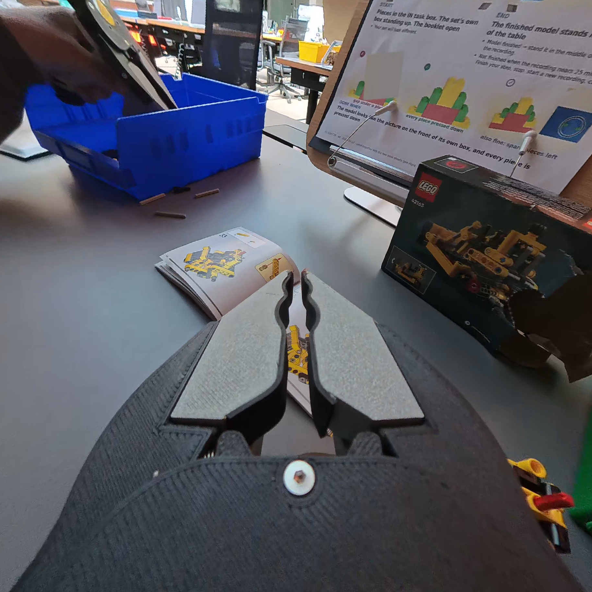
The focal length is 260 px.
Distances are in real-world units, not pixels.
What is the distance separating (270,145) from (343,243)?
1.246 feet

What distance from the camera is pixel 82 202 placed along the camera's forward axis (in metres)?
0.36

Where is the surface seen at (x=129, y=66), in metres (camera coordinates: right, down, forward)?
(-0.206, -0.284, 0.329)

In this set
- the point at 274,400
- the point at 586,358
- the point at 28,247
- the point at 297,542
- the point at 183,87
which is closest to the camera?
the point at 297,542

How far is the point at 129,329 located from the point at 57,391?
6.1 cm

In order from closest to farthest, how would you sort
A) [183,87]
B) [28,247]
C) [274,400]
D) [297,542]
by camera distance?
1. [297,542]
2. [274,400]
3. [28,247]
4. [183,87]

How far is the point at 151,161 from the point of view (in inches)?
13.72

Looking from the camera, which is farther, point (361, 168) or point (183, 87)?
point (183, 87)

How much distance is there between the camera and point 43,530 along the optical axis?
0.14 m

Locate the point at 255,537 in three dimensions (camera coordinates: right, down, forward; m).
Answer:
(-0.006, 0.039, 0.042)

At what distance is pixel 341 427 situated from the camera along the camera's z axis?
7.0 centimetres

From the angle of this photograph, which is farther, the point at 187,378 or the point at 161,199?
the point at 161,199

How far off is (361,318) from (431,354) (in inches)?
6.83

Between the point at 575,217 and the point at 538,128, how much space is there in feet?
0.46

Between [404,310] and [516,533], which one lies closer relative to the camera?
[516,533]

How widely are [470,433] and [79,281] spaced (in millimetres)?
323

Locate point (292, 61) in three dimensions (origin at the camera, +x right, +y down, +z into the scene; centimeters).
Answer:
(-2.1, -169.9, 191.7)

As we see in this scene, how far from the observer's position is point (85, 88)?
33.5cm

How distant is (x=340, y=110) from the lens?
0.35 m

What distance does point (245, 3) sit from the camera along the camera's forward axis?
1.25m

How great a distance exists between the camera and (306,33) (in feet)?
13.41

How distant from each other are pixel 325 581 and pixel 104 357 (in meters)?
0.23

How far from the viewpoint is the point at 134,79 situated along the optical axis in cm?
33.0
